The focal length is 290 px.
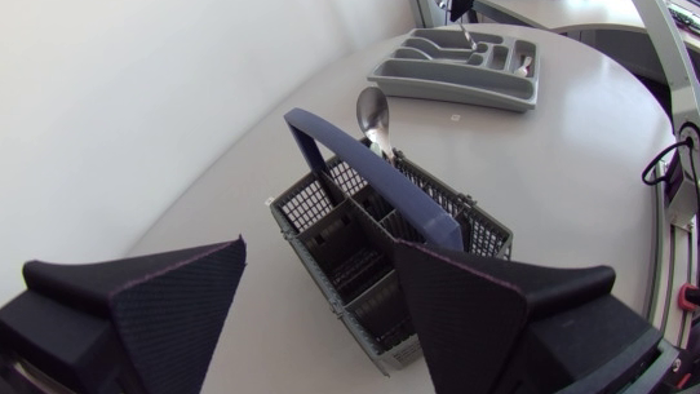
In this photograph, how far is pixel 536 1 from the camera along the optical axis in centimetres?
78.7

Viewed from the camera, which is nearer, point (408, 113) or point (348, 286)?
point (348, 286)

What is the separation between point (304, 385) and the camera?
11.51 inches

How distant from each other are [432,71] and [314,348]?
565 mm

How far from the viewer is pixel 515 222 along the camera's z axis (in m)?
0.344

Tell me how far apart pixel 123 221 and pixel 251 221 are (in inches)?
14.18

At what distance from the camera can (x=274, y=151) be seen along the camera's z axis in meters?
0.623

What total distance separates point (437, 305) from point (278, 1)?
0.852m

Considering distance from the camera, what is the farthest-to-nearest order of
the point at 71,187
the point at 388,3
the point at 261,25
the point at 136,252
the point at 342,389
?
the point at 388,3, the point at 261,25, the point at 136,252, the point at 71,187, the point at 342,389

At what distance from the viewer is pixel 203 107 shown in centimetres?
62.4

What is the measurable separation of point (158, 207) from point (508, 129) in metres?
0.775

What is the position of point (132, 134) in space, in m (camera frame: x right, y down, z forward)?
(-0.480, -0.129, 0.508)

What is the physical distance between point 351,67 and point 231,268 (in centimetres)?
80.3

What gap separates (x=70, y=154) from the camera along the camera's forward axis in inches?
15.75

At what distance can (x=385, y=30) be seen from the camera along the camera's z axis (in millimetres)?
1046

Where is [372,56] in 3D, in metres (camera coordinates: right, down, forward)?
(0.075, -0.418, 0.803)

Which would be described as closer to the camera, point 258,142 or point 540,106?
point 540,106

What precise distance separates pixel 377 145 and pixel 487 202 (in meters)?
0.187

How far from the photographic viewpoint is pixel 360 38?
3.134 feet

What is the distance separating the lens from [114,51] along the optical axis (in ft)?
1.339

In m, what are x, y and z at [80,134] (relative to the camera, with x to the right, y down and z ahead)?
(-0.561, -0.117, 0.409)

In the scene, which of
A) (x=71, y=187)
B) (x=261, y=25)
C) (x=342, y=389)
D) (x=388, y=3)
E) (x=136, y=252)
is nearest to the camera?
(x=342, y=389)

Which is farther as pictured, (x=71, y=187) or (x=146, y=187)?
(x=146, y=187)
